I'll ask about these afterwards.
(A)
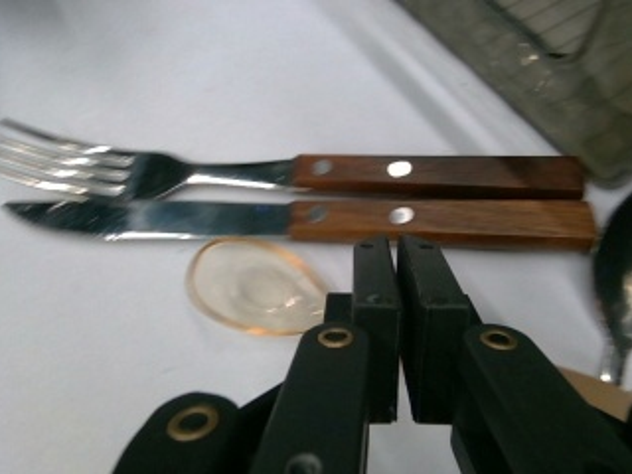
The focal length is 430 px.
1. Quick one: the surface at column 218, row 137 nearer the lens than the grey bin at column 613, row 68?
no
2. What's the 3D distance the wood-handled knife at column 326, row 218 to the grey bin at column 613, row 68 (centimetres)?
9.3 centimeters
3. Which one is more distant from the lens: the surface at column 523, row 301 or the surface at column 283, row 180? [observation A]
the surface at column 283, row 180
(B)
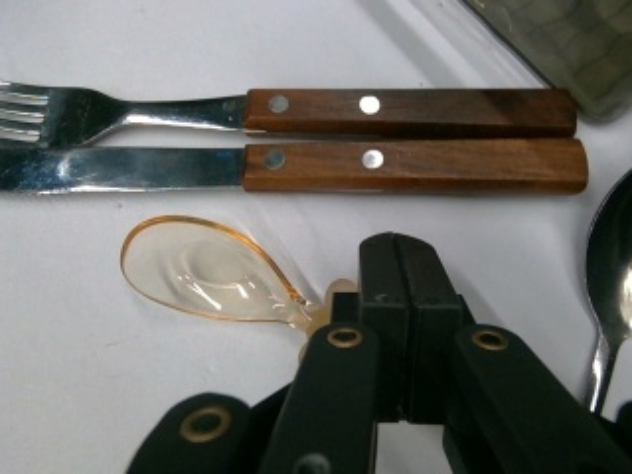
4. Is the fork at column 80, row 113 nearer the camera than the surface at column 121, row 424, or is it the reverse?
the surface at column 121, row 424
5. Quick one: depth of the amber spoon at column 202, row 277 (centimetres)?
12.1 centimeters
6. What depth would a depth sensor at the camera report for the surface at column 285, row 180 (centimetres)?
12.0 centimeters
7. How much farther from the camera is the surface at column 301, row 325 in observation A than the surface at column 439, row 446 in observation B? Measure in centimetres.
3.0 centimeters
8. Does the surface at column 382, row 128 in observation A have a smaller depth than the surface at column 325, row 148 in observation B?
no
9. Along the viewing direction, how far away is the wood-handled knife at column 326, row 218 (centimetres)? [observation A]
13.8 centimeters
